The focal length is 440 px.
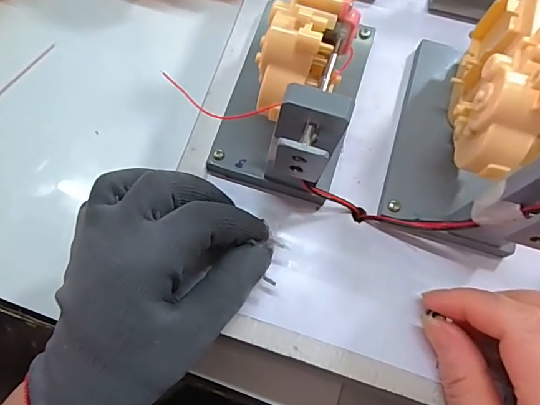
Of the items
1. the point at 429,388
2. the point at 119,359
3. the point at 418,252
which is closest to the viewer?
the point at 119,359

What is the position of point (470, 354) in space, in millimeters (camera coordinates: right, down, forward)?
(89, 71, 211)

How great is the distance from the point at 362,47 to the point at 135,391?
0.233 metres

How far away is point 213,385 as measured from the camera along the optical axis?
28.8 centimetres

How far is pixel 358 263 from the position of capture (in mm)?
243

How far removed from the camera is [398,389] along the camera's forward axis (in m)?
0.221

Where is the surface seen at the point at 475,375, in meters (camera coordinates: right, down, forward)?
(0.090, 0.079, 0.207)

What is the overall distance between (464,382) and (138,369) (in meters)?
0.147

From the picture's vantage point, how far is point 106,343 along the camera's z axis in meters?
0.180

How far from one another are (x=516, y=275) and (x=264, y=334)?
5.41 inches

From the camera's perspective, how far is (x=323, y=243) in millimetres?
244

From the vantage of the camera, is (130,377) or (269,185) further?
(269,185)

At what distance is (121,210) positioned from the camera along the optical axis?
205 millimetres

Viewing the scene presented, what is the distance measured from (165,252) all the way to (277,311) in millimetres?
72

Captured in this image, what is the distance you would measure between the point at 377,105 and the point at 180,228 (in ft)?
0.490

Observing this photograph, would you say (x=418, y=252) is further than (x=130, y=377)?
Yes

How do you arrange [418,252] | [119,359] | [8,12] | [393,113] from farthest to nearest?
[8,12]
[393,113]
[418,252]
[119,359]

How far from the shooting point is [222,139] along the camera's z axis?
0.246m

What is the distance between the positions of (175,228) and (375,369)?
12.2 centimetres

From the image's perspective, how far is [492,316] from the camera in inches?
7.87

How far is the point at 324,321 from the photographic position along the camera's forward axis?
9.00 inches

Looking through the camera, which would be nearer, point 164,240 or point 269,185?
point 164,240

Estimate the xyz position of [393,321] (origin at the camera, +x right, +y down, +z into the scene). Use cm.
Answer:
(6.2, 6.2, 23.4)
